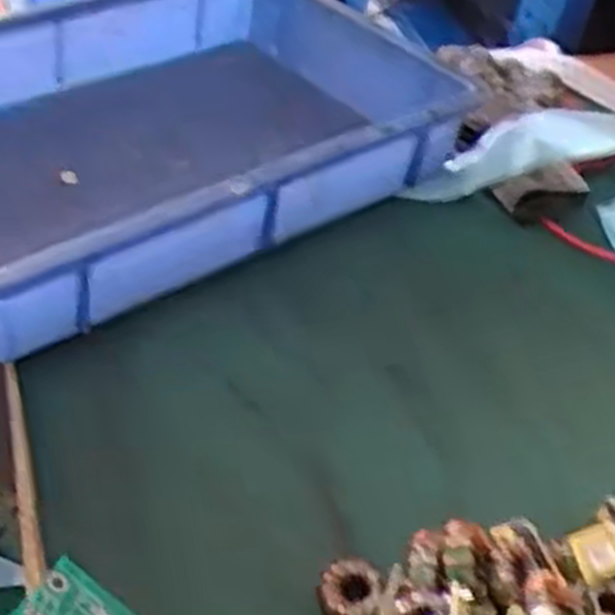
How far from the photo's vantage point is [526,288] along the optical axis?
2.383ft

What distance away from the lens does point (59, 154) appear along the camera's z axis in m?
0.725

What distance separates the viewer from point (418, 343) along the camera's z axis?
2.133ft

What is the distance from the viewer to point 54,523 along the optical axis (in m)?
0.519

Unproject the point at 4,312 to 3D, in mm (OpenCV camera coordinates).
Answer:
(-161, 3, 535)

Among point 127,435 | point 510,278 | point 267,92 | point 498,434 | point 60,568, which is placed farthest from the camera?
point 267,92

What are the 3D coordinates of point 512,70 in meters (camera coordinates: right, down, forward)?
(0.173, -0.200, 0.868)

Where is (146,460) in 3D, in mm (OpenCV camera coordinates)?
(-88, 83, 555)

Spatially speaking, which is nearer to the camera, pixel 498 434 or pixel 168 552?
pixel 168 552

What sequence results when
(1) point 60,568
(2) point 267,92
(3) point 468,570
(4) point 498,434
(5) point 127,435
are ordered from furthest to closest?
1. (2) point 267,92
2. (4) point 498,434
3. (5) point 127,435
4. (3) point 468,570
5. (1) point 60,568

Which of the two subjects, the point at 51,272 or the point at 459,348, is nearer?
the point at 51,272

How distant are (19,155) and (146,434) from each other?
256mm

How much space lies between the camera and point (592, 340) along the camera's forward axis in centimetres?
69.3

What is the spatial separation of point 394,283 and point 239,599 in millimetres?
261

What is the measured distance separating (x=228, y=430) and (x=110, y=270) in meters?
0.113

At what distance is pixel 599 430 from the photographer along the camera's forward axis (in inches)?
25.69

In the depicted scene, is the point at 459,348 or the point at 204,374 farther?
the point at 459,348

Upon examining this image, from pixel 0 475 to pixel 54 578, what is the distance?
31.18 inches

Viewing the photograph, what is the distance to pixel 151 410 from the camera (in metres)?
0.574

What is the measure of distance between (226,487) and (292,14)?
1.522ft

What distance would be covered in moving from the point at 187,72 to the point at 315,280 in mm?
261

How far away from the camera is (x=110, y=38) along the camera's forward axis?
2.532 ft

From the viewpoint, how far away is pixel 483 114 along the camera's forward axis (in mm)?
779
